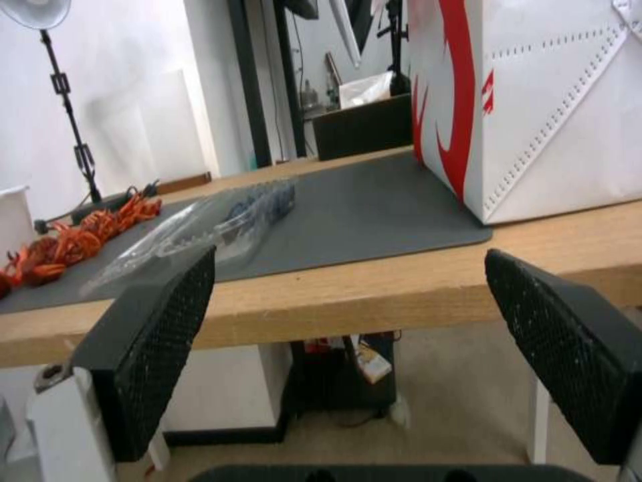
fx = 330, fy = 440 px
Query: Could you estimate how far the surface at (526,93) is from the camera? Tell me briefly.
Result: 23.3 cm.
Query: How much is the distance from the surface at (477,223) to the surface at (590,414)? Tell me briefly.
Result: 21.5 cm or so.
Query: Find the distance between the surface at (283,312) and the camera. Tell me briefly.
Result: 23.6 cm or so.
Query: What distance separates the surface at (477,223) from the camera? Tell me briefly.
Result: 27.6 cm or so.
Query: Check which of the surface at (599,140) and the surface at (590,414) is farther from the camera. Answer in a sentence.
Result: It's the surface at (599,140).
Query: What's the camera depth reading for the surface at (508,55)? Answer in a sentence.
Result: It's about 22.7 cm away.
